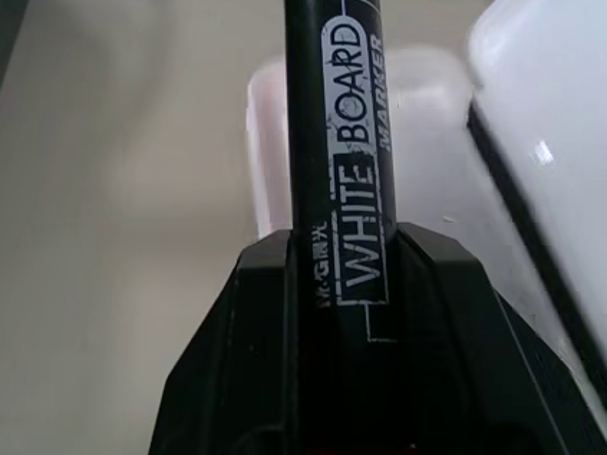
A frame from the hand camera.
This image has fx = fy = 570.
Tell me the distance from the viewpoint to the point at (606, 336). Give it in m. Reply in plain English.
Maybe 0.155 m.
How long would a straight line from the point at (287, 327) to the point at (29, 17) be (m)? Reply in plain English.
It's about 0.275 m.
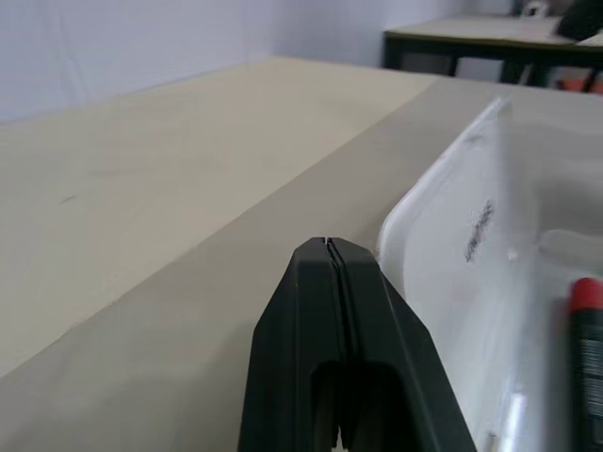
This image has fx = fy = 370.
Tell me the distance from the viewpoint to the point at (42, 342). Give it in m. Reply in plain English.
Maybe 0.168 m.
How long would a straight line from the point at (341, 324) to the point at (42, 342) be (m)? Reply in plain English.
It's about 0.168 m.
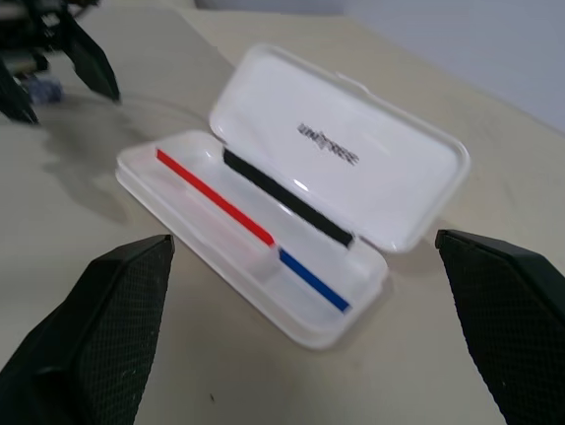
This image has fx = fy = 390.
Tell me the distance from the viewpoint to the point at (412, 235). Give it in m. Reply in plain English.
Maybe 0.251 m.
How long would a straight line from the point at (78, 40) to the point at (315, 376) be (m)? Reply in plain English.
It's about 0.268 m.
